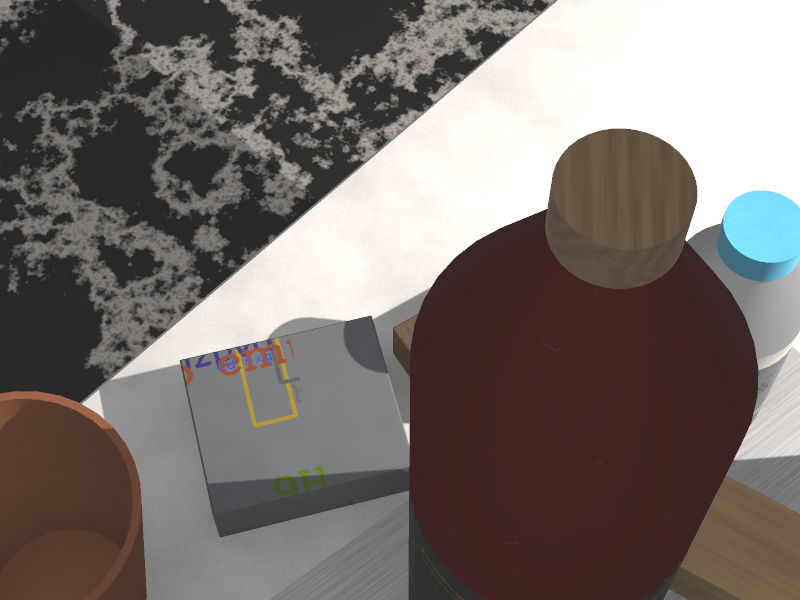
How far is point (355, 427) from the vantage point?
58.3 centimetres

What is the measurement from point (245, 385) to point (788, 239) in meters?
0.22

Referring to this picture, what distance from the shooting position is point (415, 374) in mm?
363

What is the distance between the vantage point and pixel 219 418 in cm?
58.5

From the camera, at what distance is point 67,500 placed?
568 millimetres

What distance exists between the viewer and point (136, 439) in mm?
611

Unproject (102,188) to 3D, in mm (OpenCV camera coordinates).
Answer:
(-313, -117, 1526)

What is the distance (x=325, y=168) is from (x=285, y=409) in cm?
96.9

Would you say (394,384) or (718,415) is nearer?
(718,415)

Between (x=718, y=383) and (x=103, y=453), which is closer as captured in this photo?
(x=718, y=383)

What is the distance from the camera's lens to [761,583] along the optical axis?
0.55m

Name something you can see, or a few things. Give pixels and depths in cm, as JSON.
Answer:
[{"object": "box", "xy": [296, 425], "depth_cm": 58.4}]

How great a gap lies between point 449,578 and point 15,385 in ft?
3.49

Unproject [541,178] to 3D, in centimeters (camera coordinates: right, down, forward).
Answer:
(6.6, -5.6, 67.4)

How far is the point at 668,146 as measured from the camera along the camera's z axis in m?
0.30

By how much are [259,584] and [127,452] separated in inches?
4.19

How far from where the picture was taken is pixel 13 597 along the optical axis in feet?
1.88

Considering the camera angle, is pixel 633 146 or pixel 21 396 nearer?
pixel 633 146
